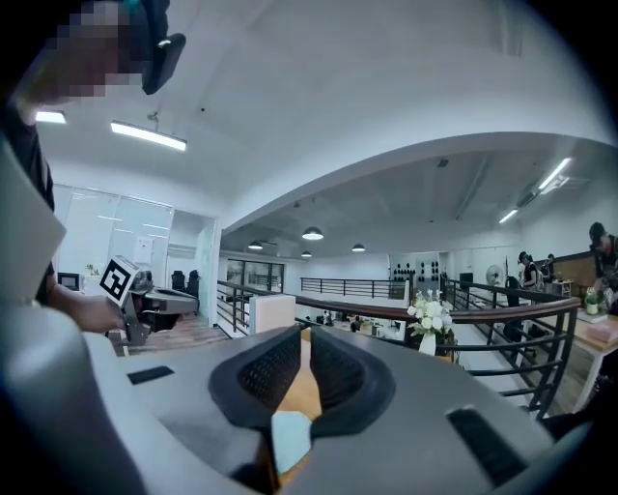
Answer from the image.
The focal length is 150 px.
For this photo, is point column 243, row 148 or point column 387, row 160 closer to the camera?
Point column 387, row 160.
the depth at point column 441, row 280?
4.26 metres.
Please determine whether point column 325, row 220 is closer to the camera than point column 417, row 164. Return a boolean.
False
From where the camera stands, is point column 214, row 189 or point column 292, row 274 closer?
Point column 214, row 189.
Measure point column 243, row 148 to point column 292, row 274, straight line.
5.19 metres.
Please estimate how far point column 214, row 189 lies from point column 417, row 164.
4.20 metres.
